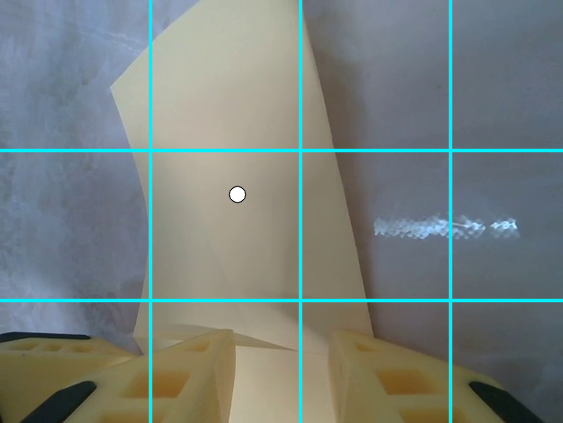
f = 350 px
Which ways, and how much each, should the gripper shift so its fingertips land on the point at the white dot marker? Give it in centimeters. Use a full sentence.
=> Reaching the point at the white dot marker means the fingers travel 1 centimetre left, 3 centimetres up and 4 centimetres forward.
